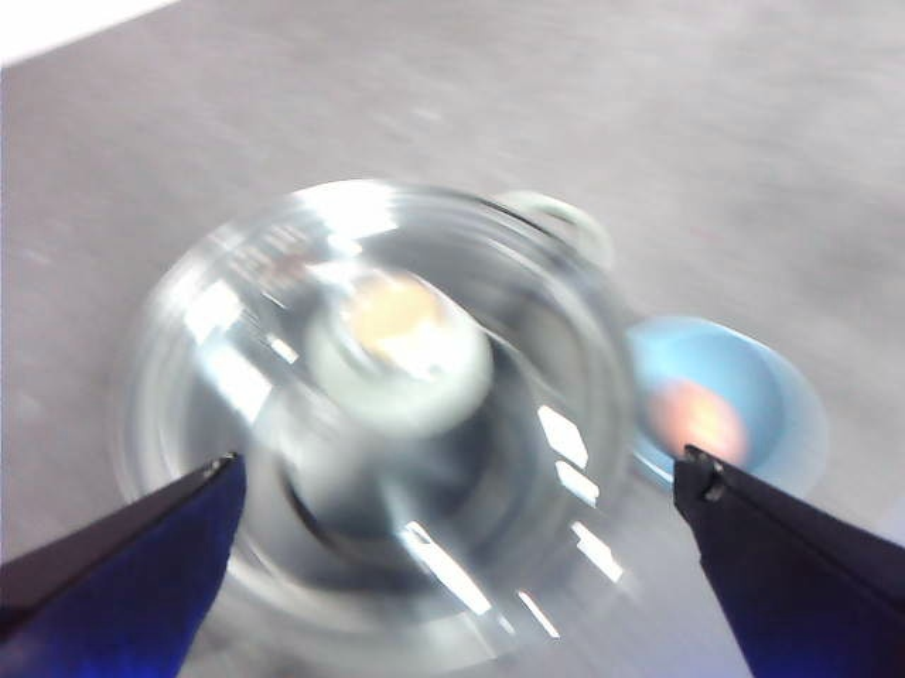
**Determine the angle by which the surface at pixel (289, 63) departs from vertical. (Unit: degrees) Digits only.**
90

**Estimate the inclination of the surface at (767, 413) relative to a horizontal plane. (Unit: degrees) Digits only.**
54

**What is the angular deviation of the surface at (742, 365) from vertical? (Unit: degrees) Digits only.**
26

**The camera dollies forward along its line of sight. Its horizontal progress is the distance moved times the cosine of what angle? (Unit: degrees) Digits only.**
61

